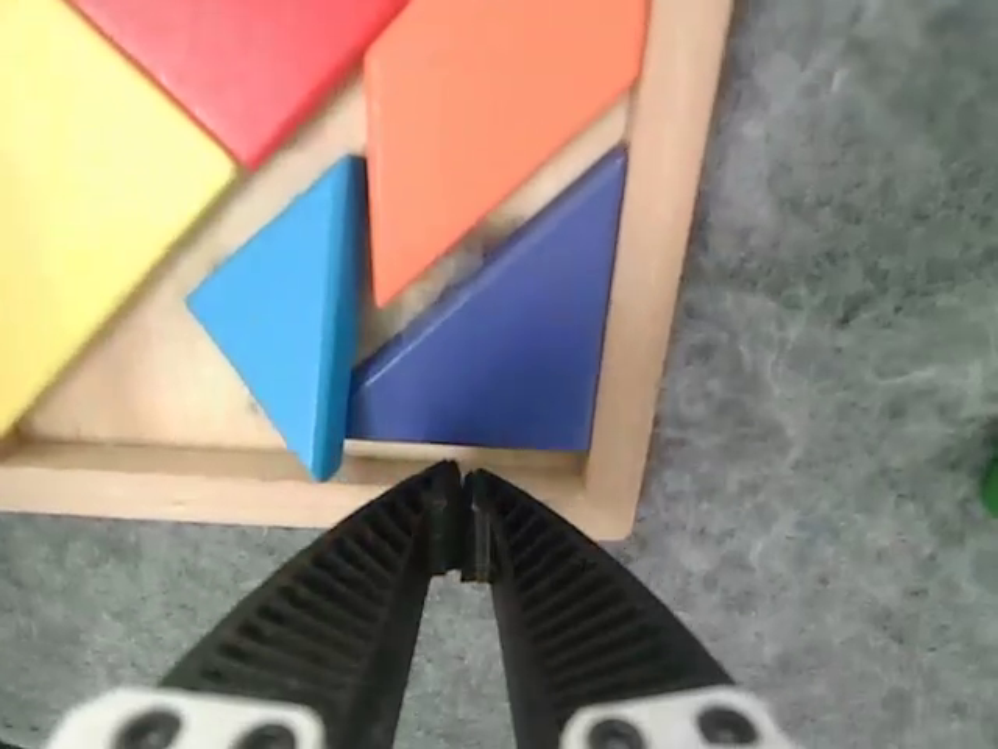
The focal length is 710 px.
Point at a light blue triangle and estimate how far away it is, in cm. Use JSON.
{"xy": [298, 312], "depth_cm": 10.9}
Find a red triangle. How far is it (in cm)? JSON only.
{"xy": [236, 53], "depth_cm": 9.6}
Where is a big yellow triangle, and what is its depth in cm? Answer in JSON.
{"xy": [78, 188], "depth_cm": 10.5}
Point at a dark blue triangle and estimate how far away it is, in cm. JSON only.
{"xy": [507, 351], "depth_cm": 11.8}
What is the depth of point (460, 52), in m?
0.10
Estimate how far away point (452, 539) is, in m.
0.12
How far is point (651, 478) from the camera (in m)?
0.14
